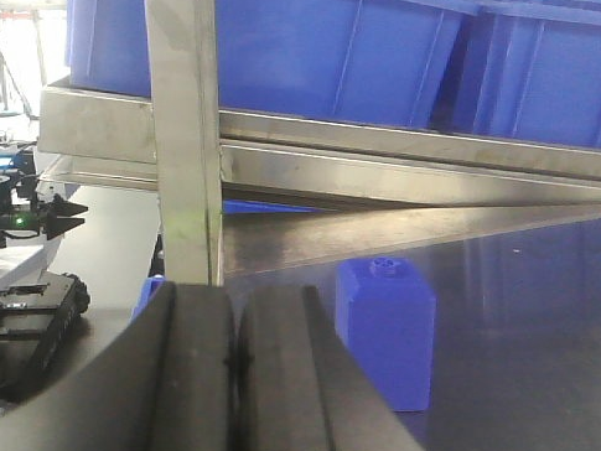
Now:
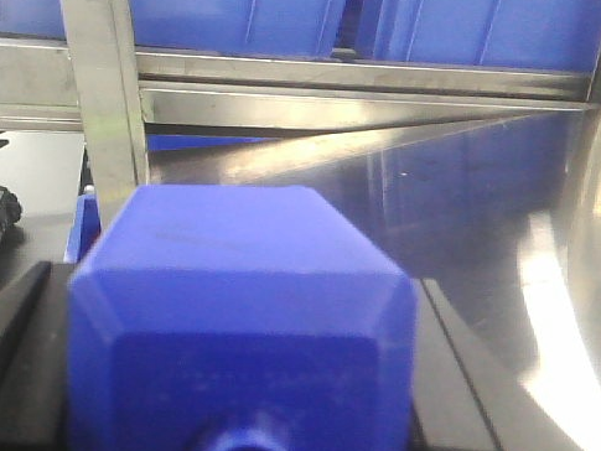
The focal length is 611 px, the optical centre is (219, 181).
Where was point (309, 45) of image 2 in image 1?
[402, 117]
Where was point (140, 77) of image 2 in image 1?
[222, 135]
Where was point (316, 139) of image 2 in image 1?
[409, 212]
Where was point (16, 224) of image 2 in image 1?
[82, 315]
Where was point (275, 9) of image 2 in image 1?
[366, 80]
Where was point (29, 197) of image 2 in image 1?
[97, 289]
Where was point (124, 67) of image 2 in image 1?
[206, 120]
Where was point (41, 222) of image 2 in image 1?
[107, 315]
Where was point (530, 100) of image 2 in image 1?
out of view
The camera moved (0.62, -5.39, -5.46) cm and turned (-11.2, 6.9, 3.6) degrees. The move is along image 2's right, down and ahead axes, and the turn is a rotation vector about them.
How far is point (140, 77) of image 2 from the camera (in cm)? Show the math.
Match in image 1: (222, 135)
Lens distortion: small
Without the rotation = (222, 135) rotated by (11.2, -6.9, -3.6) degrees = (140, 13)
Shift in y = 13 − 77 = -64 px
Pixels from centre = 13 − 181 = -168 px
Depth = (focal length × move down − pixels from centre × move ahead) / shift = (611 × (-5.39) − (-168) × (-5.46)) / (-64) = (-3293.29 − 917.28) / (-64) = -4210.57 / (-64) = 65.8 cm
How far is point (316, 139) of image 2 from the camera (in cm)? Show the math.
Match in image 1: (409, 212)
Lens distortion: small
Without the rotation = (409, 212) rotated by (11.2, -6.9, -3.6) degrees = (330, 83)
Shift in y = 83 − 139 = -56 px
Pixels from centre = 83 − 181 = -98 px
Depth = (focal length × move down − pixels from centre × move ahead) / shift = (611 × (-5.39) − (-98) × (-5.46)) / (-56) = (-3293.29 − 535.08) / (-56) = -3828.37 / (-56) = 68.4 cm
